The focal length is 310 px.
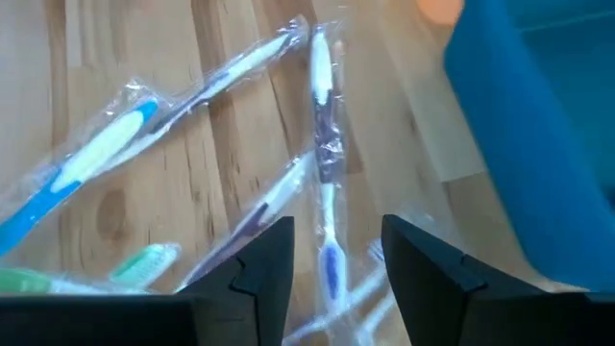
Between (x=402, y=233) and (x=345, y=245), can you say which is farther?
(x=345, y=245)

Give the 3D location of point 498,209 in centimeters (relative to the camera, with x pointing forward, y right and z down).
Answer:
(18.8, 11.2, 2.2)

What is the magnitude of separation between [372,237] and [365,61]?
12.0 centimetres

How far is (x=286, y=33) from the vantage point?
0.218 m

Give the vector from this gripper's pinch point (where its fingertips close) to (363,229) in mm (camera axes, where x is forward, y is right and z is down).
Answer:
(72, 18, 14)

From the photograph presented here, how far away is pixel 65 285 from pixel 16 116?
0.117 meters

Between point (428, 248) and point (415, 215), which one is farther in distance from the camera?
point (415, 215)

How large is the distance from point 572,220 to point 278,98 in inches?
6.66

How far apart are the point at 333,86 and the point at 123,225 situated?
6.06 inches

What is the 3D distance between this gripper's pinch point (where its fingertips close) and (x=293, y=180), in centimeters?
7.9

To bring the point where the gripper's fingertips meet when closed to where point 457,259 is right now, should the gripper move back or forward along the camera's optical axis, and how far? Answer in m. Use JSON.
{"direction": "back", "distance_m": 0.038}

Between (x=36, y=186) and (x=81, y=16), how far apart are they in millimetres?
128

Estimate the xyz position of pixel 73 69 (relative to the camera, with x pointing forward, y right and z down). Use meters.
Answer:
(0.206, -0.161, -0.069)

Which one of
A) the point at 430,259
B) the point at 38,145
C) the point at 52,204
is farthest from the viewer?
the point at 38,145

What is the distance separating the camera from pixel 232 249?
0.563ft

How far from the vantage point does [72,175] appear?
16.9 cm

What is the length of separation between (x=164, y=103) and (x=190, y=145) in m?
0.031

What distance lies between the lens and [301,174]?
18.6cm

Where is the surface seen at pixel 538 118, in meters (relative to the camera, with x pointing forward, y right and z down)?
(0.142, 0.103, -0.025)

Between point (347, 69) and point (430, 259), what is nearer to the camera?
point (430, 259)

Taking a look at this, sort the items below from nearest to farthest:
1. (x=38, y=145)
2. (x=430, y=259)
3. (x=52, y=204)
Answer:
(x=430, y=259)
(x=52, y=204)
(x=38, y=145)

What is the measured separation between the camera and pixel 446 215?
0.186 metres

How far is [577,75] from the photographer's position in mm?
217

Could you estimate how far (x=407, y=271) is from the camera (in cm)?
8.3

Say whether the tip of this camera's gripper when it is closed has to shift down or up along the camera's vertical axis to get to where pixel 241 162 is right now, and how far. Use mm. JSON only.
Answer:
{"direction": "up", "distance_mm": 25}

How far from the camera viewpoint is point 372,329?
163mm

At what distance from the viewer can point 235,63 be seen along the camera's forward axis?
206 millimetres
